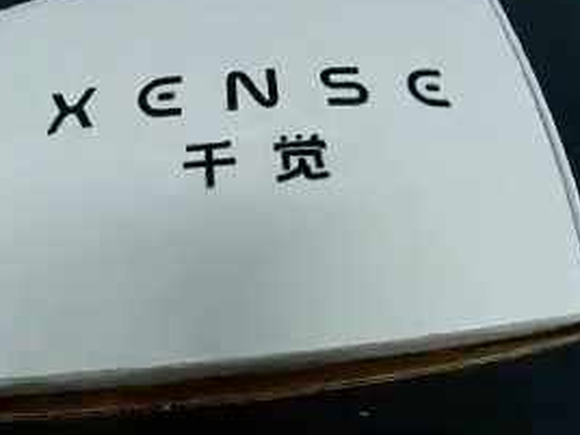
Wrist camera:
**depth check: the spot at pixel (9, 156) beyond the spot at pixel (7, 362)?**
Yep

**What's the depth of the spot at pixel (494, 85) in this frame (m)? Digits only.**
0.139

**Tell me how much more distant the spot at pixel (258, 98) is than the spot at pixel (481, 330). (Unit: m) Digits only.**
0.021

